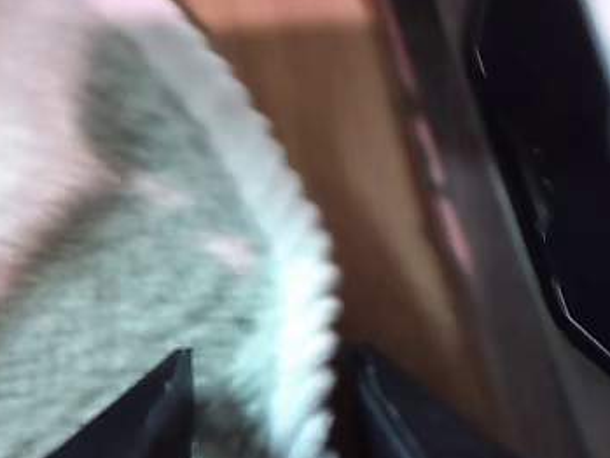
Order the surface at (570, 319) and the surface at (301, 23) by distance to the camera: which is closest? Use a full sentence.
Checking the surface at (570, 319) against the surface at (301, 23), the one with less depth is the surface at (301, 23).
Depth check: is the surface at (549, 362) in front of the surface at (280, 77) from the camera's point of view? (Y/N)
N
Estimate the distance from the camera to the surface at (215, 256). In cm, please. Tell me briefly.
The depth of the surface at (215, 256) is 13.9 cm.
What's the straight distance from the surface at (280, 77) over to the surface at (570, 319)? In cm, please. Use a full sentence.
A string stretched from the surface at (280, 77) to the surface at (570, 319) would measure 67.8 cm.
